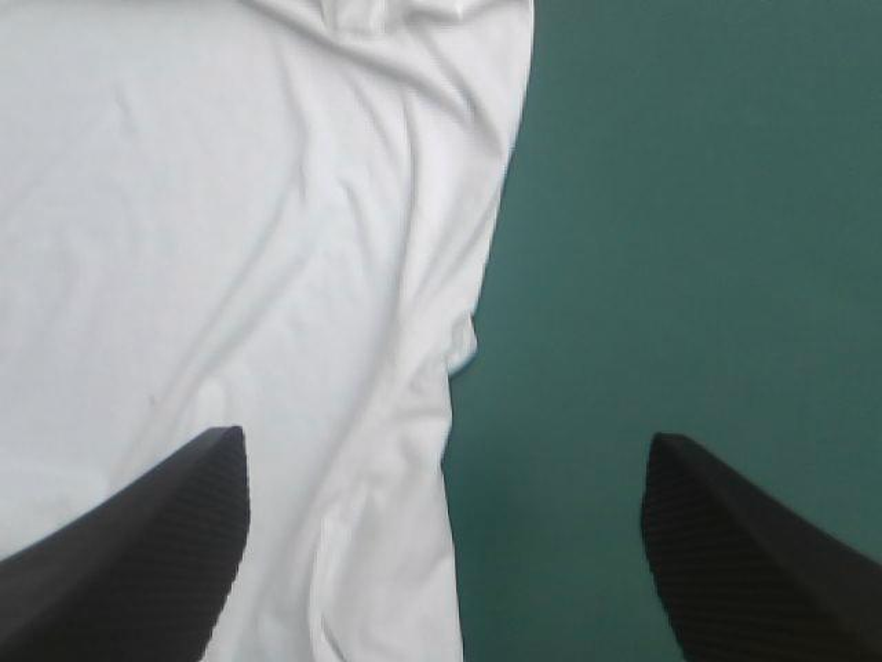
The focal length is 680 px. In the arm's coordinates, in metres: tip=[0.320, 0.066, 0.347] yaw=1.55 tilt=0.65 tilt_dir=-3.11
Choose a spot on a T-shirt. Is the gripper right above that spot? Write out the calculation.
T-shirt: at (221, 262)
Going straight down, the gripper lands at: (455, 491)
Error right in the picture ≈ -0.142 m
Error up in the picture ≈ 0.130 m
Picture right, in the arm's axes = (cos(yaw), sin(yaw)) = (cos(1.55), sin(1.55)) = (0.021, 1.000)
Picture up, in the arm's axes = (-sin(yaw), cos(yaw)) = (-1.000, 0.021)
Move = error right · picture right + error up · picture up = -0.142 · (0.021, 1.000) + 0.130 · (-1.000, 0.021) = (-0.133, -0.139) m
New position = tip + move = (0.320, 0.066) + (-0.133, -0.139) = (0.187, -0.073) m
Length of the move = √((-0.133)² + (-0.139)²) = 0.192 m
Lined up (within 0.02 m)? 0.192 ≥ 0.02, so no
